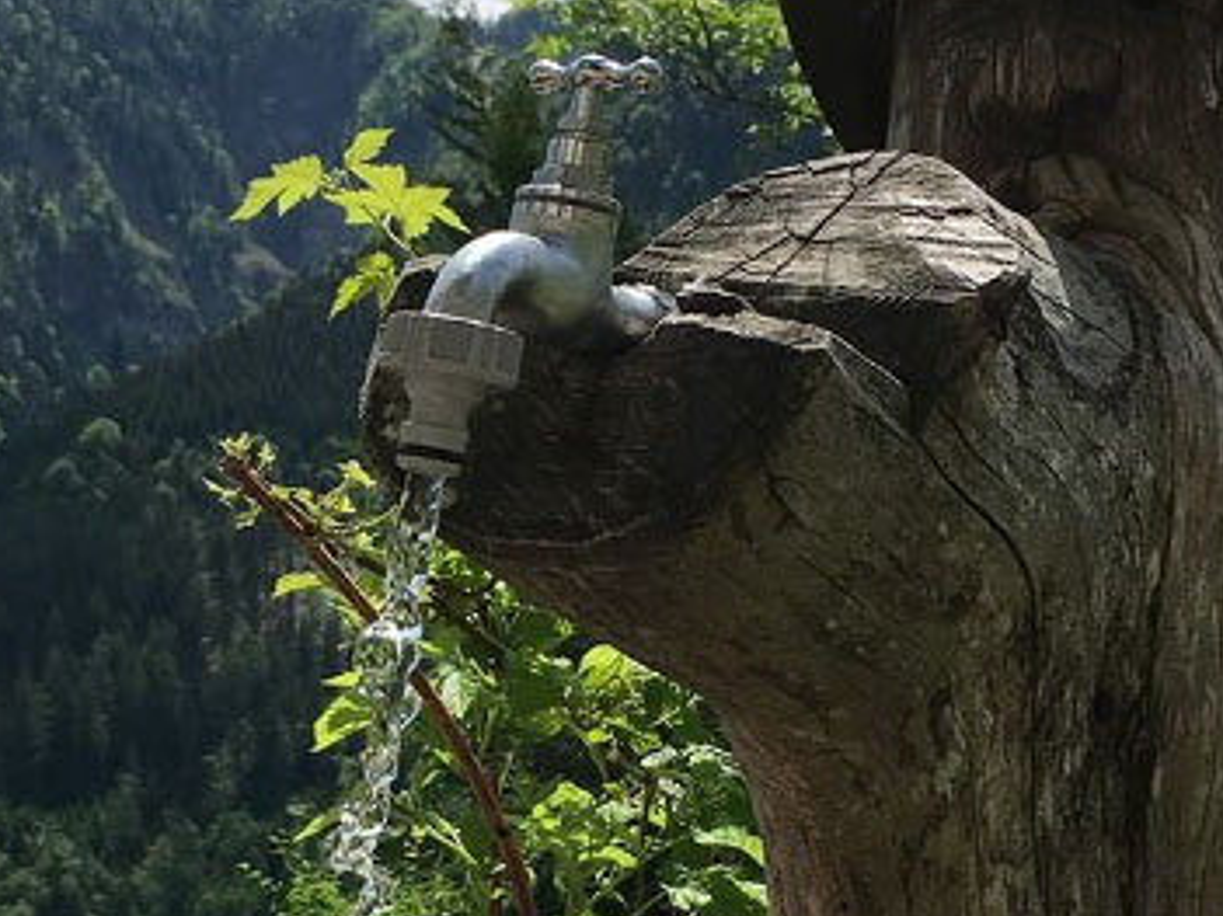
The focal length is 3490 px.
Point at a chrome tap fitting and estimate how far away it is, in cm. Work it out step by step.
Location: (524, 276)
Endpoints: (409, 471), (649, 60)
Size in the image = √((649 − 409)² + (471 − 60)²) = 476 px
Physical size ≈ 14.9 cm
Distance from the camera = focal length × physical size / size in the image = 3490 × 14.9 / 476 = 109.2 cm
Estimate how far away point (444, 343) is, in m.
1.072
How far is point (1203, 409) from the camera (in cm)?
126.6
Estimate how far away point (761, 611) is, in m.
1.143
